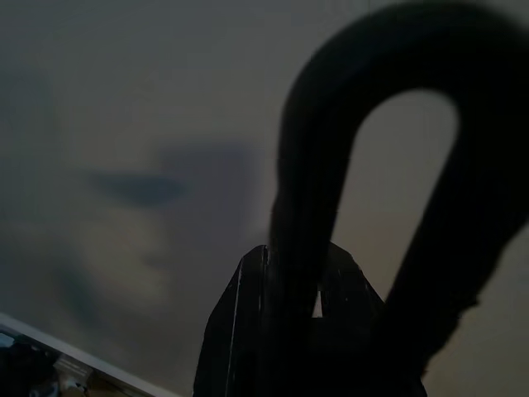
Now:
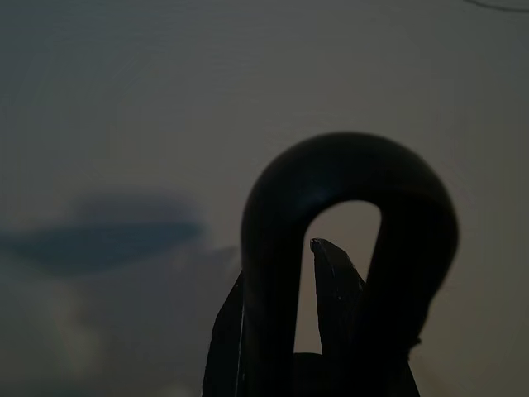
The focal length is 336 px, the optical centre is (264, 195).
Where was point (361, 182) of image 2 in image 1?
on the gripper
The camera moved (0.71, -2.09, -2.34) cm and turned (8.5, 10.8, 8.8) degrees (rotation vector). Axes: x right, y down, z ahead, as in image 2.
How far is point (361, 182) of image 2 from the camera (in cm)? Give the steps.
In image 1: it moves with the camera, so can't triangulate
Estimated depth ≈ 7.8 cm
